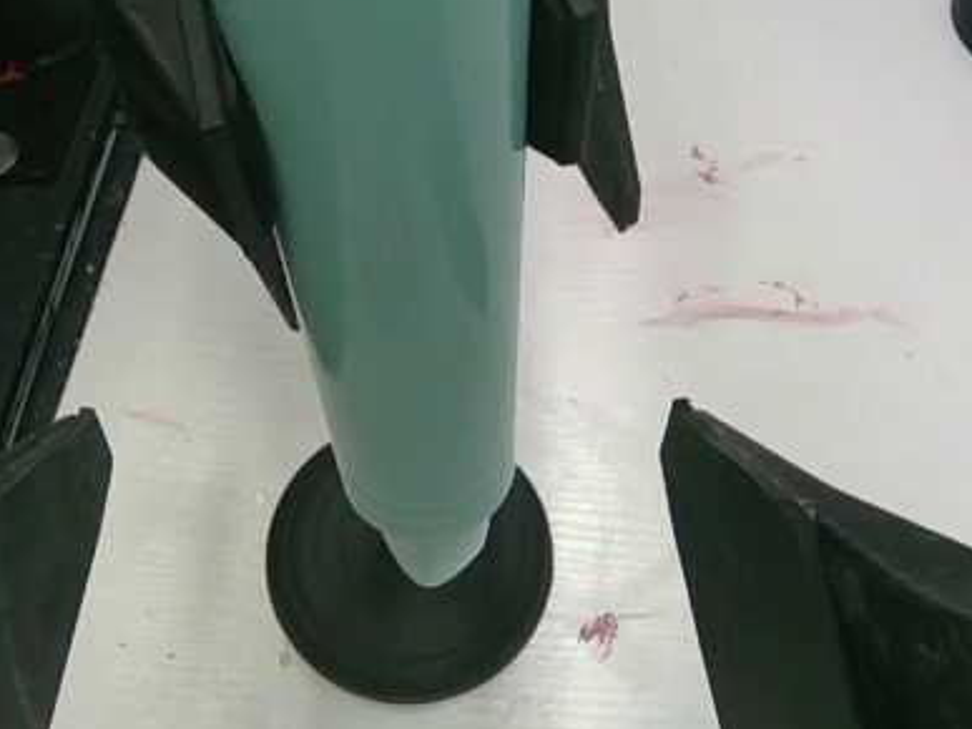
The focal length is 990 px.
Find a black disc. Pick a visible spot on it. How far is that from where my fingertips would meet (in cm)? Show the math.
Where the fingertips would meet: at (383, 438), depth ≈ 14.9 cm
Black disc: at (393, 639), depth ≈ 35.9 cm
Forward = object depth - fingertip depth = 35.9 - 14.9 = 21.0 cm
Right of the fingertips ≈ -0.5 cm
Down from the fingertips ≈ 10.1 cm
Total distance = √(forward² + right² + down²) = √(21.0² + (-0.5)² + 10.1²) = 23.3 cm
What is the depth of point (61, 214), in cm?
48.2
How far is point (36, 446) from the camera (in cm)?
13.0
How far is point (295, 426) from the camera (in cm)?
41.7
